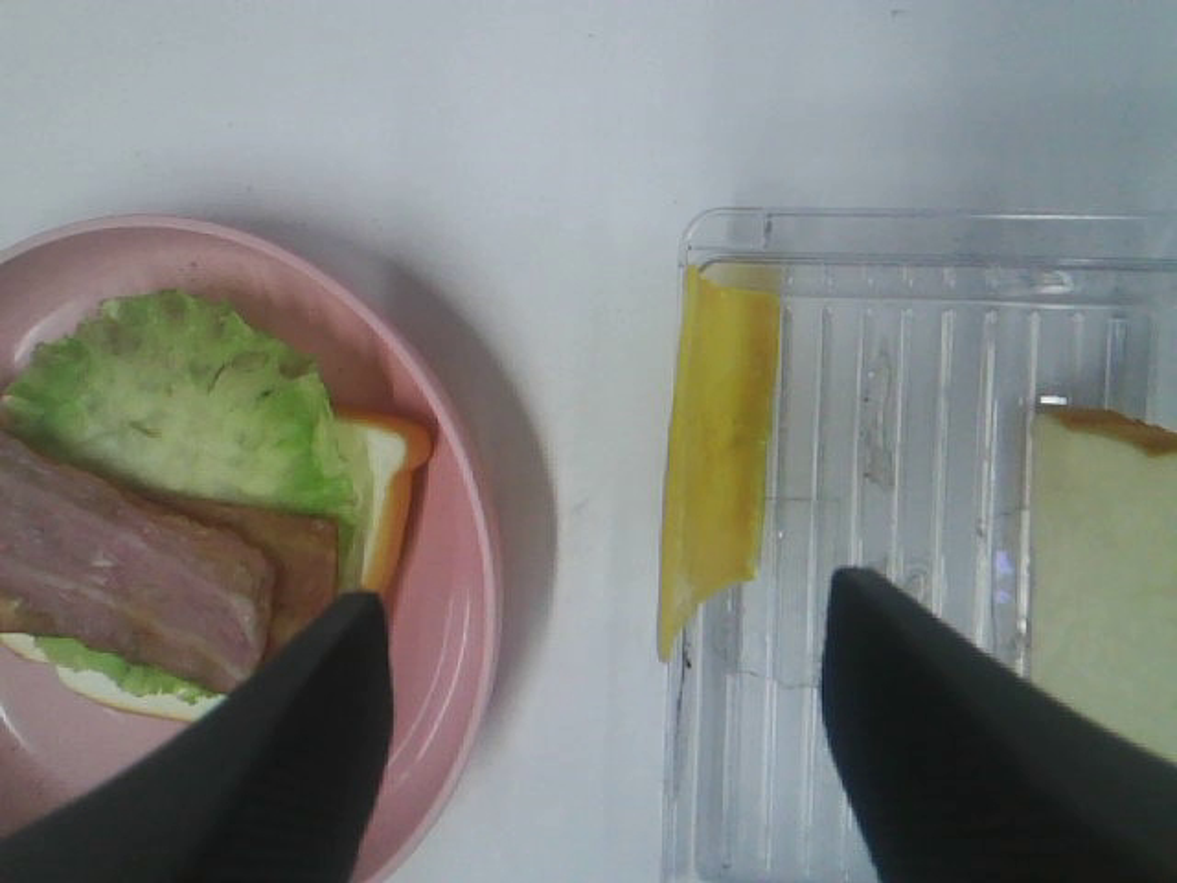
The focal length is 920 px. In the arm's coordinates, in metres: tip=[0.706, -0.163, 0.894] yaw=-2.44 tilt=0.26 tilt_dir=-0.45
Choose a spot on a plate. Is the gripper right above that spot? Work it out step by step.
Plate: at (63, 744)
Where the gripper would land: (632, 448)
Offset right in the picture ≈ -0.180 m
Offset up in the picture ≈ -0.100 m
Picture right, in the arm's axes = (cos(yaw), sin(yaw)) = (cos(-2.44), sin(-2.44)) = (-0.764, -0.645)
Picture up, in the arm's axes = (-sin(yaw), cos(yaw)) = (0.645, -0.764)
Move = offset right × picture right + offset up × picture up = -0.180 × (-0.764, -0.645) + (-0.100) × (0.645, -0.764) = (0.073, 0.193) m
Target = tip + move = (0.706, -0.163) + (0.073, 0.193) = (0.779, 0.030) m
Distance to move = √(0.073² + 0.193²) = 0.206 m
Lined up (within 0.02 m)? 0.206 ≥ 0.02, so no
